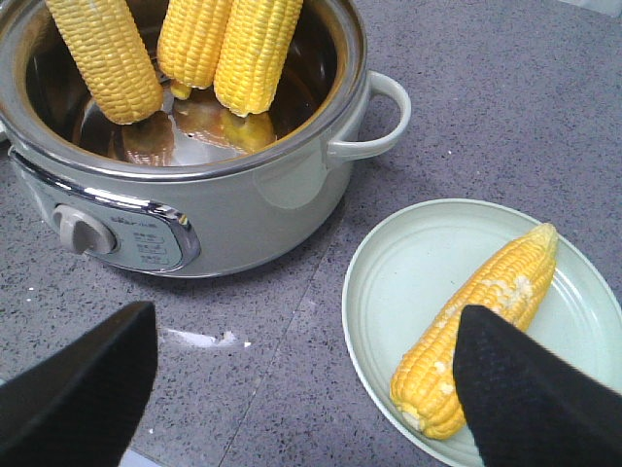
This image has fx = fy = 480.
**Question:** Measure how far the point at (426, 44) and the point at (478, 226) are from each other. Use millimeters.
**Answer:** 253 mm

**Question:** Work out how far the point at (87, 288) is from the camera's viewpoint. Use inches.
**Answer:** 14 in

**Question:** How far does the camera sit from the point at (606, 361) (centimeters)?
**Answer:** 33 cm

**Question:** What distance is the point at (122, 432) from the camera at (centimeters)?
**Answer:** 10 cm

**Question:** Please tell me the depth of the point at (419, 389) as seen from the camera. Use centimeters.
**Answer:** 29 cm

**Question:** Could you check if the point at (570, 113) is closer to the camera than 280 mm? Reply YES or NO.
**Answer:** NO

